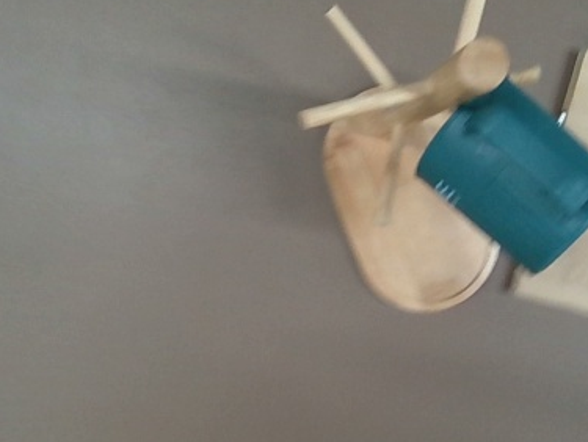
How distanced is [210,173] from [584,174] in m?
0.351

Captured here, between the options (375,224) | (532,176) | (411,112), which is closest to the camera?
(532,176)

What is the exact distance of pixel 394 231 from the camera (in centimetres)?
57.0

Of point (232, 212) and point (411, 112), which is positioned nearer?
point (411, 112)

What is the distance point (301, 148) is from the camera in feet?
1.884

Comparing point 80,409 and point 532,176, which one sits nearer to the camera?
point 532,176

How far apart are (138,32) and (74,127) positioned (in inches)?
4.05

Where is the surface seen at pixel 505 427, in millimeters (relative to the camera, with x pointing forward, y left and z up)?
(594, -217, -211)

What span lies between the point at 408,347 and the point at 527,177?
318mm

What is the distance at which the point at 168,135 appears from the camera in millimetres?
570

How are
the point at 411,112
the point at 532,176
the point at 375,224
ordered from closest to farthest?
the point at 532,176 < the point at 411,112 < the point at 375,224

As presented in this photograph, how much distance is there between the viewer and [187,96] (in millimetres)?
569

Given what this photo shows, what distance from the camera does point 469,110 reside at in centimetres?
30.9

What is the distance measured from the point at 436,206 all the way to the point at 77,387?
0.383 m

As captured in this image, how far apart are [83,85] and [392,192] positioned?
0.964 ft

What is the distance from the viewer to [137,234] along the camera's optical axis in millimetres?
573

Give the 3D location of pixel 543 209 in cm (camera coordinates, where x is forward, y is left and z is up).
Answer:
(30.6, -12.8, 0.6)

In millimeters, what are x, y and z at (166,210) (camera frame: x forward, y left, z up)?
(573, 117, 8)

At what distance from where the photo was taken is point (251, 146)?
0.573 meters

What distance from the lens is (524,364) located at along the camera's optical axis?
59.2 centimetres

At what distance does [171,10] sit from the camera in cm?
56.5

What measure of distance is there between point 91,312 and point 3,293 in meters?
0.081
